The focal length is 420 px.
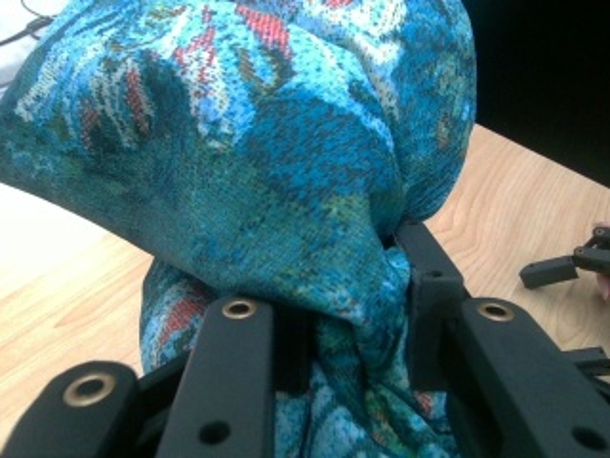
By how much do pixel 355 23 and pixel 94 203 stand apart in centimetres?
6.8

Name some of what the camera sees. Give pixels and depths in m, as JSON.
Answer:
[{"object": "cloth", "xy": [283, 172], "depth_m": 0.073}]

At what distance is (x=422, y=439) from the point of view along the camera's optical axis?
0.083 metres

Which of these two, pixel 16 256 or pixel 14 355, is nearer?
pixel 14 355

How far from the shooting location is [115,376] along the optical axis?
0.062 m

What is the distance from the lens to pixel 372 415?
8.7cm

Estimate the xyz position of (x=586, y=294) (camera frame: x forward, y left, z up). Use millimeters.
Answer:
(356, -244, -57)

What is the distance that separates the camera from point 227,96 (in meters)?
0.072

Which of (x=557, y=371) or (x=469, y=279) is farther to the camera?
(x=469, y=279)

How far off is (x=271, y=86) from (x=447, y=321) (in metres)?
0.054

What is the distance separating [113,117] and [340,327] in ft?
0.197

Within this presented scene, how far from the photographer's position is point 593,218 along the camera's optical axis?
42.2 cm

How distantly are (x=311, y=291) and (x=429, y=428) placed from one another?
1.53 inches

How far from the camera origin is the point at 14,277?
0.309 m

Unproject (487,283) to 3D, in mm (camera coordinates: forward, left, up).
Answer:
(353, -156, -47)

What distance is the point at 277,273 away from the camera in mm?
77

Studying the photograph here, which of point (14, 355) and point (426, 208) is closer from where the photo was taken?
point (426, 208)

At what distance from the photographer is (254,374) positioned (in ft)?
0.198
